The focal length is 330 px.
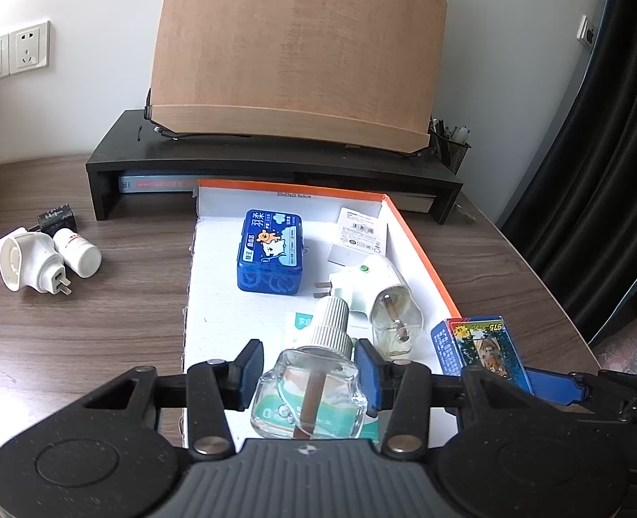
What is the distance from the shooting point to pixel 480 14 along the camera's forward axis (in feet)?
1.464

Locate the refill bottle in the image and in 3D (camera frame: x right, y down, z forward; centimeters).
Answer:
(311, 390), at (-0.2, 4.9, 11.6)

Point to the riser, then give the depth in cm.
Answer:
[267, 165], 34.8 cm

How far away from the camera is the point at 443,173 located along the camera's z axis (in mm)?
446

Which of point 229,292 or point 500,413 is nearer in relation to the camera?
point 500,413

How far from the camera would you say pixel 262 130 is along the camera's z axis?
1.213 feet

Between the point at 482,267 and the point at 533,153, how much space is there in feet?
1.835

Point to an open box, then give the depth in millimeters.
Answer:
[421,253], 323 millimeters

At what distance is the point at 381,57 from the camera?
1.243ft

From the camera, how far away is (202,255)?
0.316 metres

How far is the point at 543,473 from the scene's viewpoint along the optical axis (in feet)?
0.135

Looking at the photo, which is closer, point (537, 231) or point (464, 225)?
point (464, 225)

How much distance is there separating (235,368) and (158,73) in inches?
14.34

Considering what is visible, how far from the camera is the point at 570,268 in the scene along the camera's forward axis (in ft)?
2.092

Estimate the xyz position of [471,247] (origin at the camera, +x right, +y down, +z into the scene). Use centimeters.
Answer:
(23.0, -1.8, 45.6)

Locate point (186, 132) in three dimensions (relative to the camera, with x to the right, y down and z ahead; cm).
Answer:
(-15.3, -15.0, 34.2)

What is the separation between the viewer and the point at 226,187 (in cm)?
34.6

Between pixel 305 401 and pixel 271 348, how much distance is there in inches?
5.80

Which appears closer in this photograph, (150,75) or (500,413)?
(500,413)

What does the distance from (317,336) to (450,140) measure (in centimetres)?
54.2
